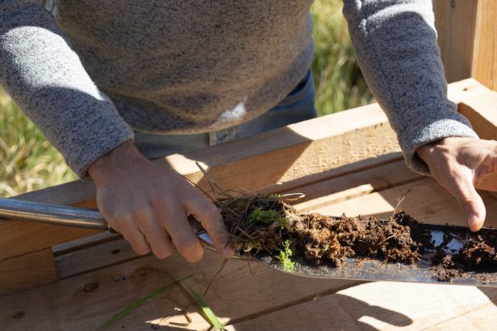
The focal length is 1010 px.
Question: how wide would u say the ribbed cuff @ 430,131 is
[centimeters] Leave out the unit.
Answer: 8

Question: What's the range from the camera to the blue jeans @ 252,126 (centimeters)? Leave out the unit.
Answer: 166

